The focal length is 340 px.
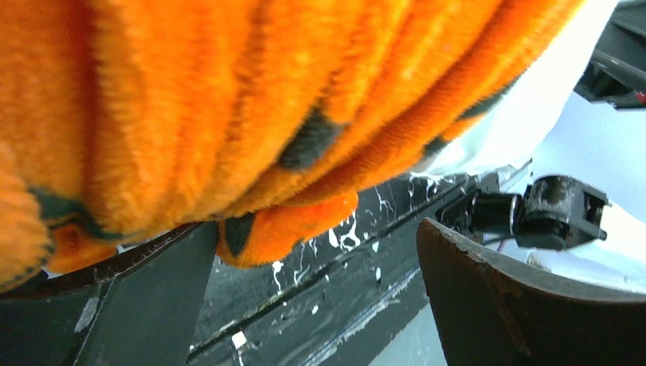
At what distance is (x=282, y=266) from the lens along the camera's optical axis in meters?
0.268

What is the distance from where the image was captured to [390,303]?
36.9cm

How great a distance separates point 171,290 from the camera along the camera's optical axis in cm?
10.6

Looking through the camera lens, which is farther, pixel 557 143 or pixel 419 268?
pixel 557 143

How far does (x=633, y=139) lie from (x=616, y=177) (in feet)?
0.243

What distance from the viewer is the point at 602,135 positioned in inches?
23.63

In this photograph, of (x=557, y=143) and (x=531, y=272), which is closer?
(x=531, y=272)

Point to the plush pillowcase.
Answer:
(229, 96)

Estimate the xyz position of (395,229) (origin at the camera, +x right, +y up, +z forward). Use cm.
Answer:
(8.1, -5.2, 37.5)

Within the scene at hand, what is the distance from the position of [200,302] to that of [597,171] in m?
0.746

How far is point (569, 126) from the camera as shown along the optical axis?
0.630m

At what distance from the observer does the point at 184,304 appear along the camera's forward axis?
0.115 metres

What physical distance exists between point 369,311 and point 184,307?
26.5cm

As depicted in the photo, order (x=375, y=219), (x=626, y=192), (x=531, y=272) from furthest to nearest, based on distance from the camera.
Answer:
(x=626, y=192)
(x=375, y=219)
(x=531, y=272)

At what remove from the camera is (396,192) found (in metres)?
0.373

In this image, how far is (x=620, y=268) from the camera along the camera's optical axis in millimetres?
403

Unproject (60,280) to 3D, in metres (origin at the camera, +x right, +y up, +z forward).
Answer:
(-0.064, -0.024, 0.080)

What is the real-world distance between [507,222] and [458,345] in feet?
1.310
